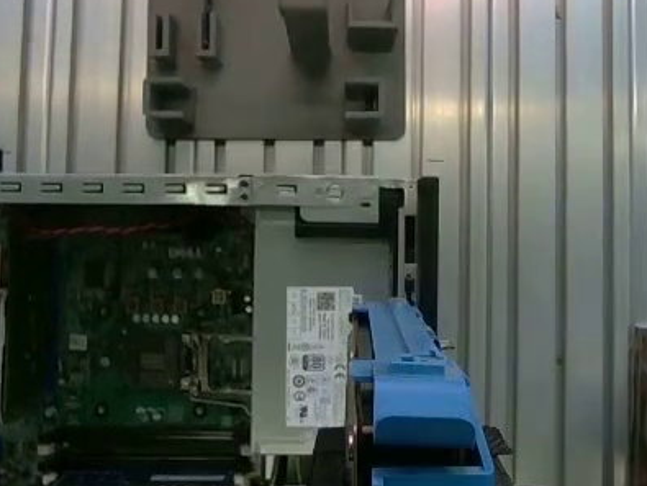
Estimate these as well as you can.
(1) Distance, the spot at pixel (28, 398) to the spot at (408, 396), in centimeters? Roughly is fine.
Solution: roughly 42 cm
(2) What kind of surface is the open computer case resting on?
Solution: It is resting on a ridged, silver metal surface.
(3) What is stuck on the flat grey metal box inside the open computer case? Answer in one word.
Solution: Label
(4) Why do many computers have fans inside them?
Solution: Fans move air through the computer to keep its parts from overheating.
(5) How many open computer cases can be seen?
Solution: There is one open computer case.
